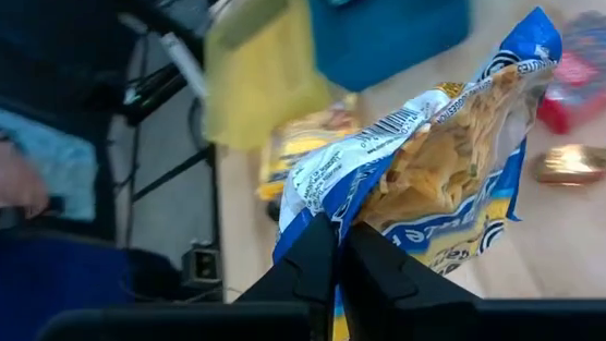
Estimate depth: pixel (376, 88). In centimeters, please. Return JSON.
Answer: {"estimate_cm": 45.7}
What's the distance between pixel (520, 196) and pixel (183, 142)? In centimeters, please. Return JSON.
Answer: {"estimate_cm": 225.1}
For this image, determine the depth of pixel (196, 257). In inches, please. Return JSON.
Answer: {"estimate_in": 18.9}
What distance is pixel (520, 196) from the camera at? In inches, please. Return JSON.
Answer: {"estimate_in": 12.5}
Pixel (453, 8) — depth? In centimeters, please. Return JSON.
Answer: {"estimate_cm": 35.6}
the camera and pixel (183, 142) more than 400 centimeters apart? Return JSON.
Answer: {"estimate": false}
